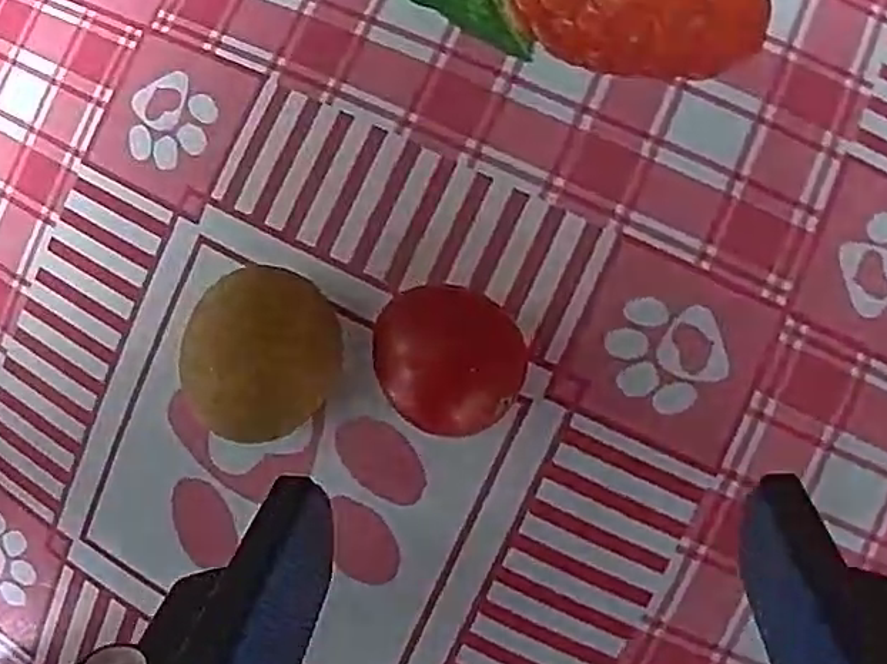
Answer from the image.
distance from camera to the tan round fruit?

About 12.3 centimeters

